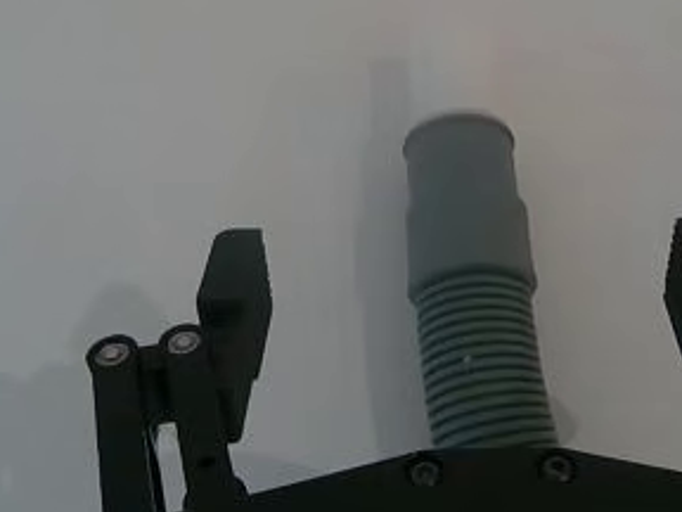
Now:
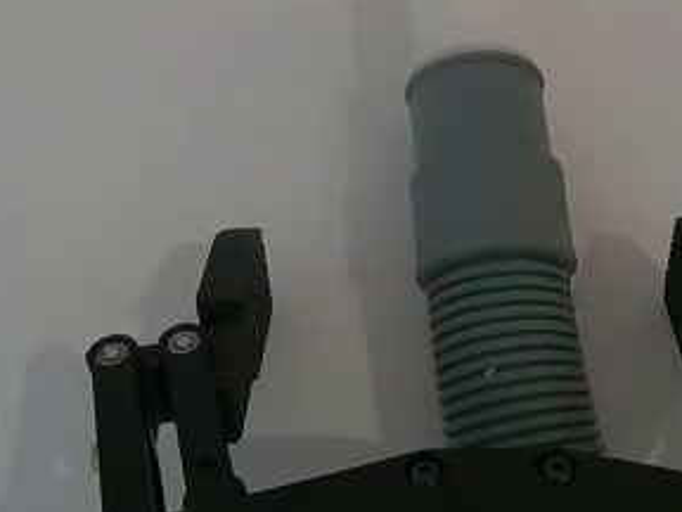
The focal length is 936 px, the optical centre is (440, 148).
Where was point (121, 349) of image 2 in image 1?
on the gripper
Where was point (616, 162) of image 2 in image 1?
[572, 201]
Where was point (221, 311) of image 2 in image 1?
on the gripper
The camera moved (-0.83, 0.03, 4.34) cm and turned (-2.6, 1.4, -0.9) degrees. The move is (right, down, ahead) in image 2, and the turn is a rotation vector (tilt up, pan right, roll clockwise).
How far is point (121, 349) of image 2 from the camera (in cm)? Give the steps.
Match in image 1: it moves with the camera, so can't triangulate
Estimated depth ≈ 14.6 cm
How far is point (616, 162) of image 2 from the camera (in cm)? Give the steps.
Match in image 1: (572, 201)
Lens distortion: small
Corrected for the turn = (572, 201) rotated by (2.6, -1.4, 0.9) degrees = (548, 160)
Parallax in x = 548 - 616 = -68 px
Pixels from centre = 548 - 440 = 108 px
Depth = (focal length × move right - pixels from centre × move ahead) / parallax = (936 × (-0.83) - 108 × 4.34) / (-68) = (-776.88 - 468.72) / (-68) = -1245.6 / (-68) = 18.3 cm
